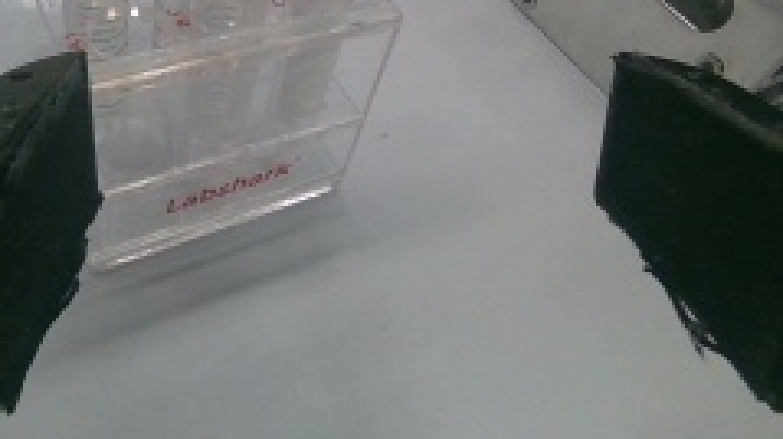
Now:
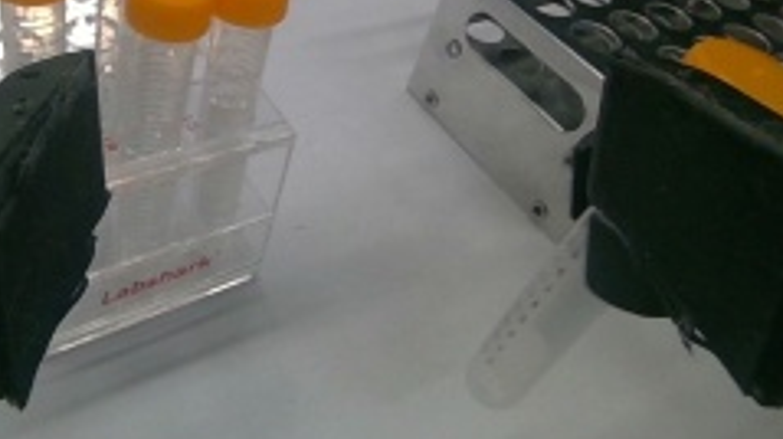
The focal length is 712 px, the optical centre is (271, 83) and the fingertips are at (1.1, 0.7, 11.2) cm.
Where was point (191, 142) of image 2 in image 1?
[277, 20]
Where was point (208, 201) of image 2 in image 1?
[291, 95]
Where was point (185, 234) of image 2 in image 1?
[262, 134]
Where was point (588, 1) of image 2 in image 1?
out of view
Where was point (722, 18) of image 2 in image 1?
out of view
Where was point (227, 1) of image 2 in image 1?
out of view
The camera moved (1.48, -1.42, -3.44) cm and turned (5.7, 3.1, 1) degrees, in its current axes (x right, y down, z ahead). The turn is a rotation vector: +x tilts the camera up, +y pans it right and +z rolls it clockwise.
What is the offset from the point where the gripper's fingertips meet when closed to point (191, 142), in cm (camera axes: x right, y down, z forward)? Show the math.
In image 1: (277, 20)
Lens distortion: small
Without the rotation = (277, 20) rotated by (-5.7, -3.1, -1) degrees = (238, 91)
Shift in y = 91 - 142 = -51 px
Pixels from centre = 91 - 83 = 8 px
Depth = (focal length · move down - pixels from centre · move ahead) / shift = (712 · (-1.42) - 8 · (-3.44)) / (-51) = (-1011.04 - (-27.52)) / (-51) = -983.52 / (-51) = 19.3 cm
Right of the camera = (x - centre x) · depth / focal length = (191 - 271) · 19.3 / 712 = -2.2 cm
Down from the camera = (y - centre y) · depth / focal length = (142 - 83) · 19.3 / 712 = 1.6 cm
Offset = (right, down, depth) - fingertips = (-2.2, 1.6, 19.3) - (1.1, 0.7, 11.2) = (-3.3, 0.9, 8.1) cm
Between the fingers? no
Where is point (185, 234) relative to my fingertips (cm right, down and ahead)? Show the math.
In image 1: (262, 134)
Lens distortion: small
Without the rotation = (262, 134) rotated by (-5.7, -3.1, -1) degrees = (225, 207)
Shift in x = 225 - 185 = 40 px
Pixels from centre = 225 - 271 = -46 px
Depth = (focal length · move right - pixels from centre · move ahead) / shift = (712 · 1.48 - (-46) · (-3.44)) / 40 = (1053.76 - 158.24) / 40 = 895.52 / 40 = 22.4 cm
Right of the camera = (x - centre x) · depth / focal length = (185 - 271) · 22.4 / 712 = -2.7 cm
Down from the camera = (y - centre y) · depth / focal length = (234 - 83) · 22.4 / 712 = 4.8 cm
Offset = (right, down, depth) - fingertips = (-2.7, 4.8, 22.4) - (1.1, 0.7, 11.2) = (-3.8, 4.1, 11.2) cm
Between the fingers? no
